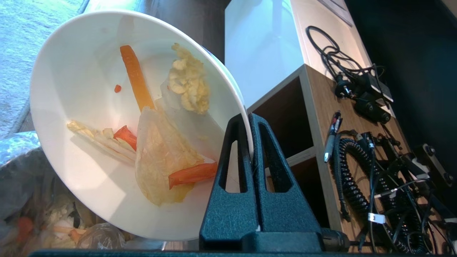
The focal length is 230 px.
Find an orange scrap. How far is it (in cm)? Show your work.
Position in the image: (143, 98)
Edges: (125, 45), (146, 105)
Apparent size = sqrt((146 - 125)^2 + (105 - 45)^2) = 64 px
Physical size: about 3.8 cm
Distance from the camera = focal length * physical size / apparent size = 230 * 3.8 / 64 = 13.7 cm
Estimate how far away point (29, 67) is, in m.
0.59
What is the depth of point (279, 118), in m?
0.61
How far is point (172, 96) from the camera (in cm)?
14.3
